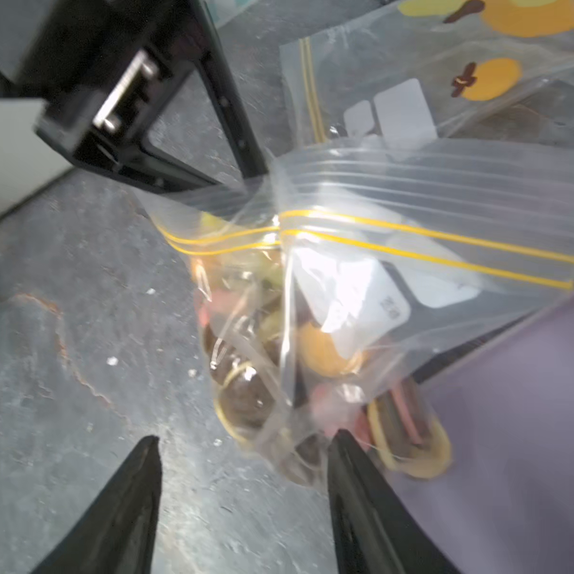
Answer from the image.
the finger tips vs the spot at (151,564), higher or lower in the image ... higher
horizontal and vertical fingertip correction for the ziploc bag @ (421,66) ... right by 12.4 cm / up by 11.0 cm
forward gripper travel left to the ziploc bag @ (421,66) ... 19.8 cm
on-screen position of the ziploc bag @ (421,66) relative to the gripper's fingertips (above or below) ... above
